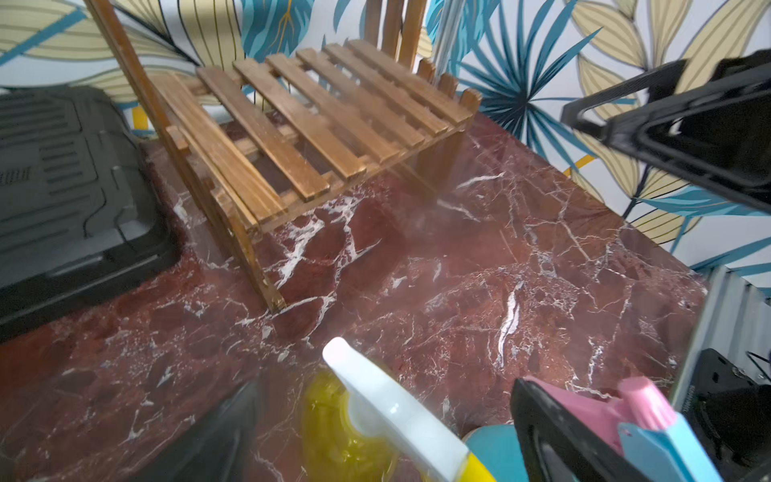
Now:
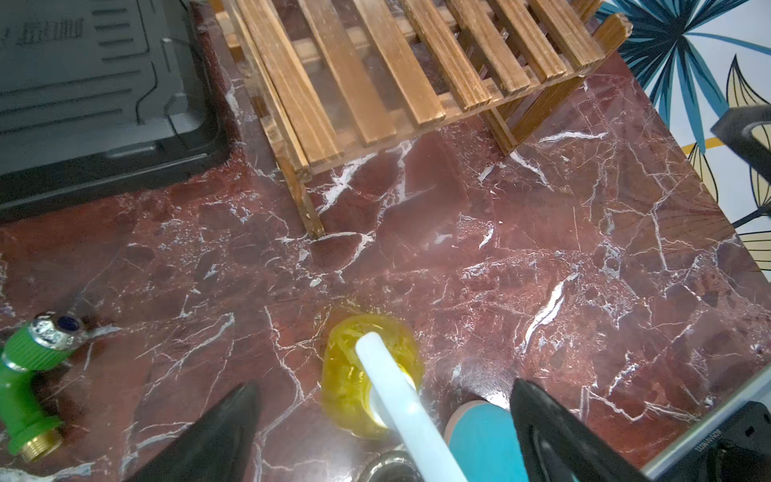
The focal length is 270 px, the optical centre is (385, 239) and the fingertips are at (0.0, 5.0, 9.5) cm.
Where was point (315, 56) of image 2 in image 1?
[253, 148]
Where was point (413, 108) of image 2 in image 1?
[339, 168]
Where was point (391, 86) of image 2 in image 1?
[320, 158]
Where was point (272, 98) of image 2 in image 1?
[219, 180]
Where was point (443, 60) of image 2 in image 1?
[357, 135]
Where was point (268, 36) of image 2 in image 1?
[212, 140]
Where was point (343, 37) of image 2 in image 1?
[275, 132]
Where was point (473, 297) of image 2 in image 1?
[440, 326]
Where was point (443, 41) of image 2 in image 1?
[355, 124]
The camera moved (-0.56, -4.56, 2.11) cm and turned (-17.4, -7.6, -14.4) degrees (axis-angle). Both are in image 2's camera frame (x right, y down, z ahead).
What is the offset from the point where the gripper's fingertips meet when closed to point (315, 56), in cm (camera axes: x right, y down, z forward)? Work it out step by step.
Match in image 1: (253, 148)
Lens distortion: small, but non-square pixels can throw off triangulation
Depth by eye: about 19.5 cm
Right of the camera: about -5.1 cm
Down from the camera: about -12.4 cm
Offset = (right, down, depth) - fingertips = (-5.1, -12.4, 19.5) - (0.0, 5.0, 9.5) = (-5.1, -17.4, 10.0) cm
Would the fingertips close on that exact spot? no
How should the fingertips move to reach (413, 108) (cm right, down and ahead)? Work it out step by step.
Match in image 1: (339, 168)
Lens distortion: small
Without the rotation = (339, 168) rotated by (17.4, 7.6, 14.4) degrees = (404, 65)
Disparity in y = 65 - 108 = -43 px
Pixels from centre = 65 - 239 = -174 px
Depth = (focal length * move down - pixels from centre * move ahead) / disparity = (270 * (-4.56) - (-174) * 2.11) / (-43) = (-1231.2 - (-367.14)) / (-43) = -864.06 / (-43) = 20.1 cm
Right of the camera: about 2.1 cm
Down from the camera: about -9.1 cm
Offset = (right, down, depth) - fingertips = (2.1, -9.1, 20.1) - (0.0, 5.0, 9.5) = (2.1, -14.1, 10.6) cm
Would the fingertips close on that exact spot? no
